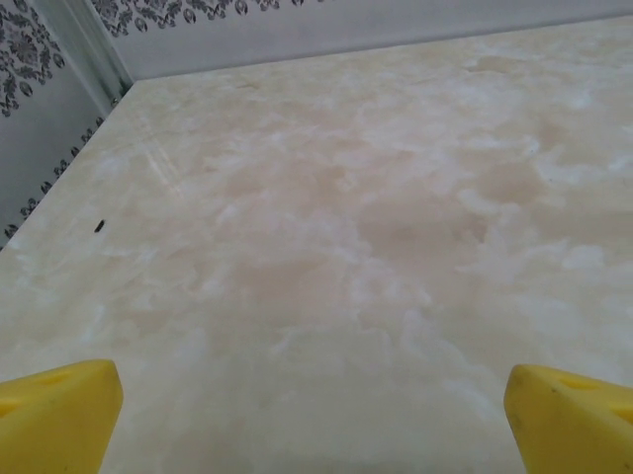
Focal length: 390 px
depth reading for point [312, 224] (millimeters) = 243
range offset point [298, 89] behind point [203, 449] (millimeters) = 190
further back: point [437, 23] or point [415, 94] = point [437, 23]
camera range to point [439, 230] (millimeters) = 221
